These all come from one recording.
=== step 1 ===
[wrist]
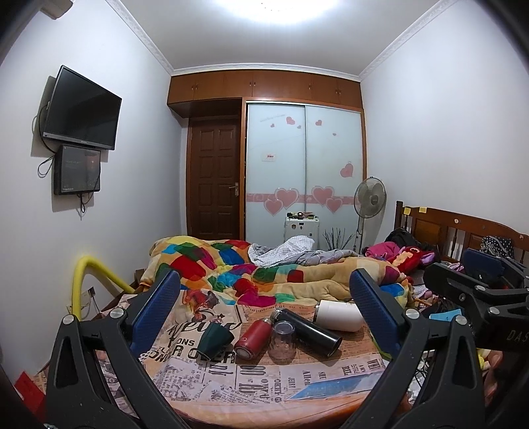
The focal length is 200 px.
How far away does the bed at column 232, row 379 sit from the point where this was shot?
33.2 centimetres
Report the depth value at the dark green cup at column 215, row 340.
40.3 centimetres
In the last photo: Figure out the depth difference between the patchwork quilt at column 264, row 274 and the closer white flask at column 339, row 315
55.4 centimetres
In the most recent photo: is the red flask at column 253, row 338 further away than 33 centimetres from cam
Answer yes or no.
yes
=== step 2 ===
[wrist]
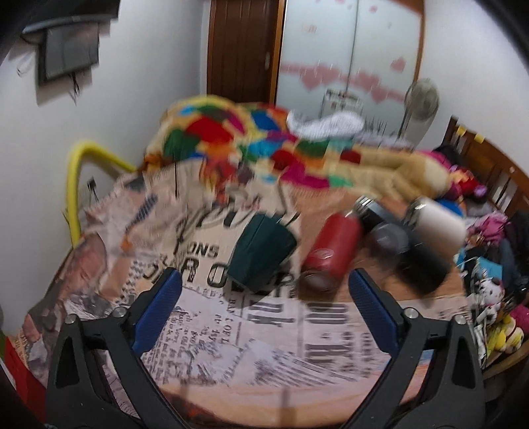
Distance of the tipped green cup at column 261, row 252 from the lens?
23.5 centimetres
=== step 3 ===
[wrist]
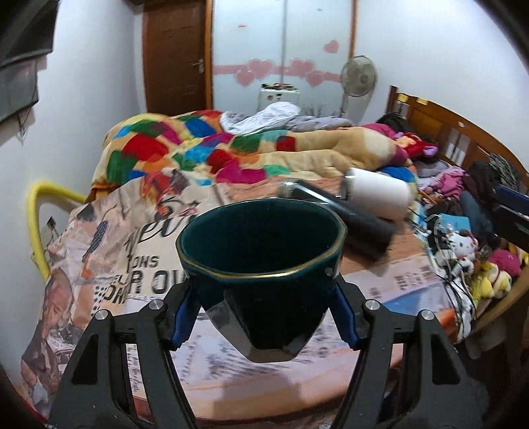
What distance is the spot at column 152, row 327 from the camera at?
5.7 centimetres
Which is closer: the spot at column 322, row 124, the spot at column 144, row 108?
the spot at column 322, row 124
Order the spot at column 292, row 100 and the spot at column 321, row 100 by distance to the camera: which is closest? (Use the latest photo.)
the spot at column 292, row 100
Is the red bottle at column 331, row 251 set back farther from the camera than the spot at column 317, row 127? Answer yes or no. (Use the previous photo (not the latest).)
no
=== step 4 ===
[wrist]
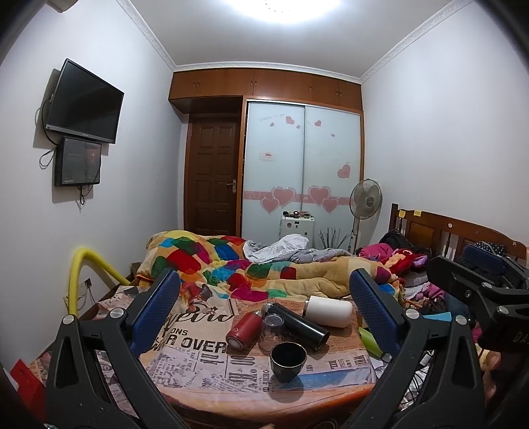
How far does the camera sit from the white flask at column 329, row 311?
49.8 centimetres
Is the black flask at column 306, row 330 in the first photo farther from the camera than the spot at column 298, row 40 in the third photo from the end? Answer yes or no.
no
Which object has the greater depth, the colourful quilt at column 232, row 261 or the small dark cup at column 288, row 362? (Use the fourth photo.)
the colourful quilt
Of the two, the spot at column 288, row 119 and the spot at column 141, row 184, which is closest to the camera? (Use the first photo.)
the spot at column 141, row 184
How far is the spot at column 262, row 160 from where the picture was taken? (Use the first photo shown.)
233.0 centimetres
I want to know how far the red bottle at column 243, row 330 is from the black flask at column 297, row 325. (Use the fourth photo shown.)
13.9 centimetres
